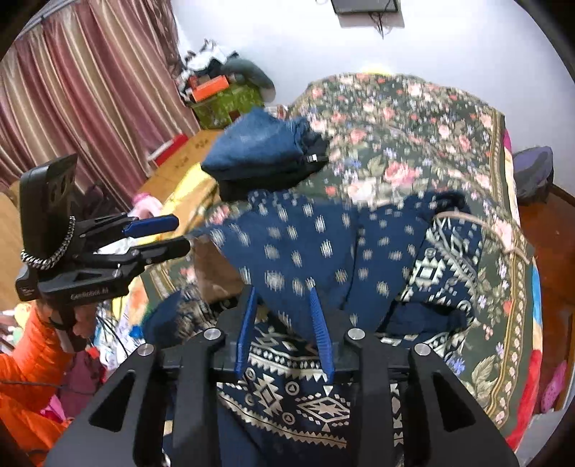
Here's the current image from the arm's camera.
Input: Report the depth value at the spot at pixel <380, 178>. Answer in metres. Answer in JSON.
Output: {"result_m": 0.345}
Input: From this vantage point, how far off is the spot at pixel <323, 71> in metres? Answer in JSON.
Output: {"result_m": 1.246}
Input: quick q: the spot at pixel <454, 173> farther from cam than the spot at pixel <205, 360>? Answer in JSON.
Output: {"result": true}
